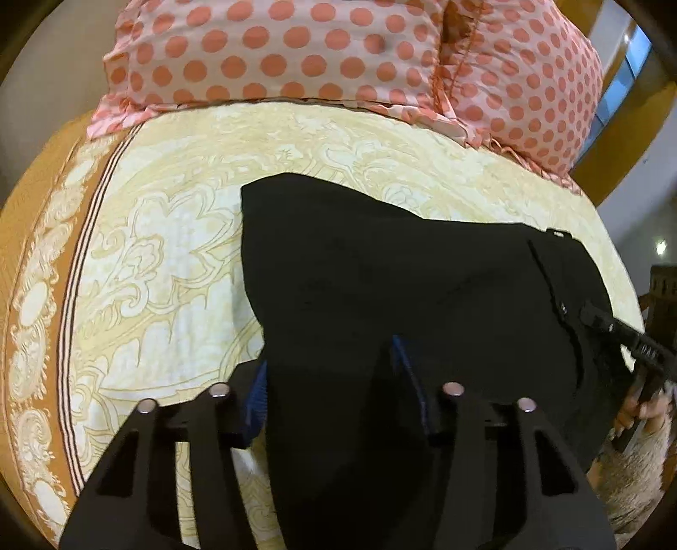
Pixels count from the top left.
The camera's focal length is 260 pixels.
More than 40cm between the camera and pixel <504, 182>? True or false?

false

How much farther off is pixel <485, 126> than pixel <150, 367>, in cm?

My estimate is 21.0cm.

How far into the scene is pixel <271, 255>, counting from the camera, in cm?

Around 13.3cm.

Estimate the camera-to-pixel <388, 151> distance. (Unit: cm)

23.7cm, roughly.

